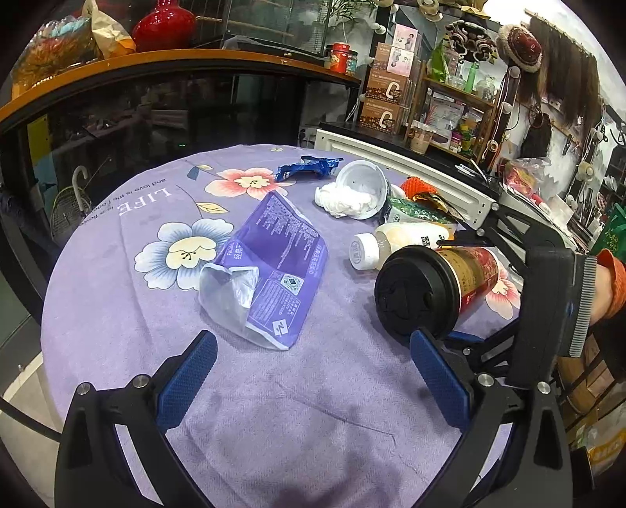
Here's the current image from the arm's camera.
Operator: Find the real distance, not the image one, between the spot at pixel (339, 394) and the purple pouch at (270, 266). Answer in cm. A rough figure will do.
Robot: approx 13 centimeters
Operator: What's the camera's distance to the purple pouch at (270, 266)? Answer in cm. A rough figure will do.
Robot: 23 centimeters, roughly.
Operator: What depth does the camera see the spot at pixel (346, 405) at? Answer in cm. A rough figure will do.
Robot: Estimated at 16 centimeters.
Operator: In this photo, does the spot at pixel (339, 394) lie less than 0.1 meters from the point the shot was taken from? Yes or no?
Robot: No.
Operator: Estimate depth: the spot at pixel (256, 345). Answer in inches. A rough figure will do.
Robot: Its depth is about 7 inches.
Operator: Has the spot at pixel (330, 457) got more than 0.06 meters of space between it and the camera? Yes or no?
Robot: Yes.
